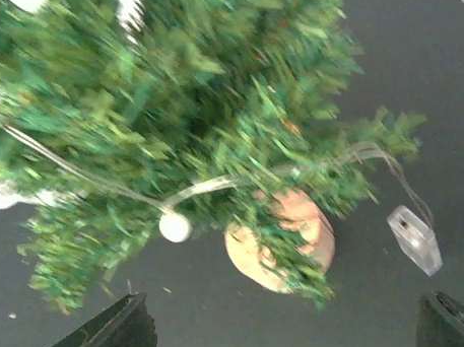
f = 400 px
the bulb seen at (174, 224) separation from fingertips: 0.136 metres
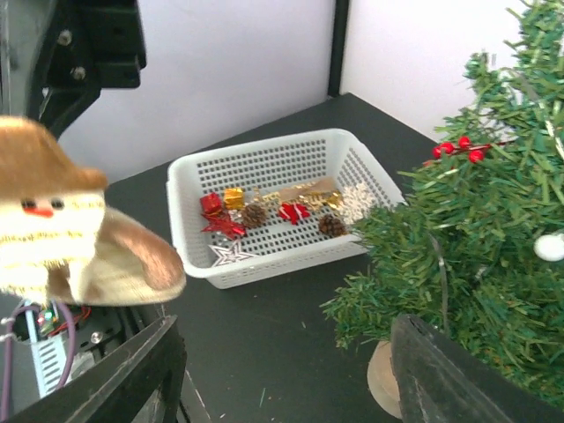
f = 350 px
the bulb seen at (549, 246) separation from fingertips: 0.182 metres
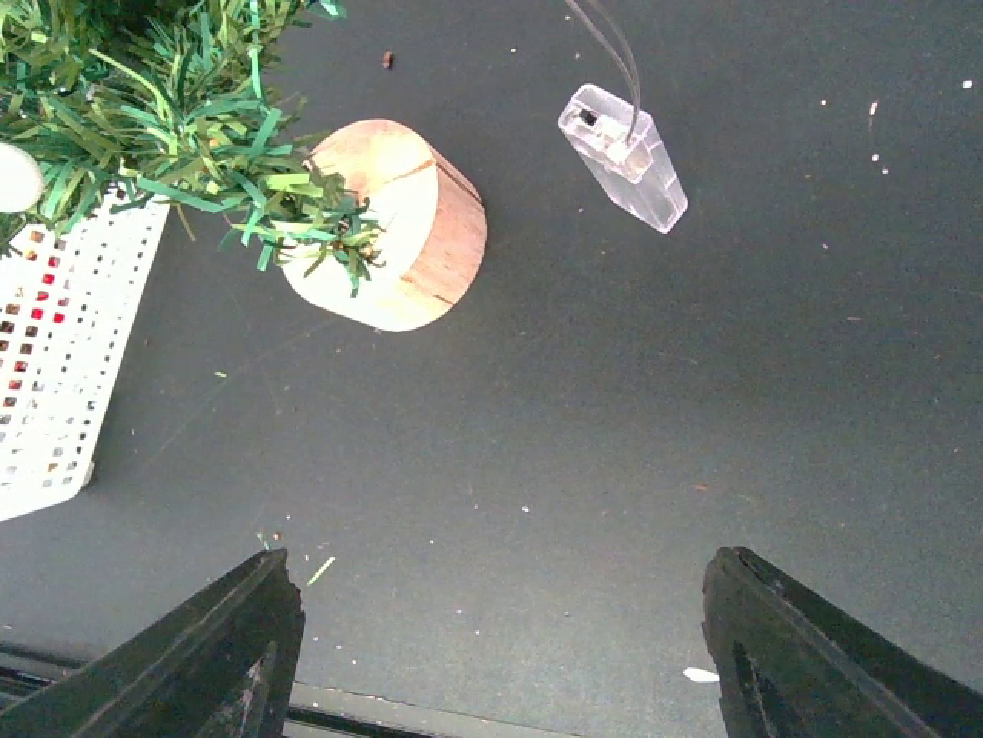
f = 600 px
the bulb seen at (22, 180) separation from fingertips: 0.139 metres
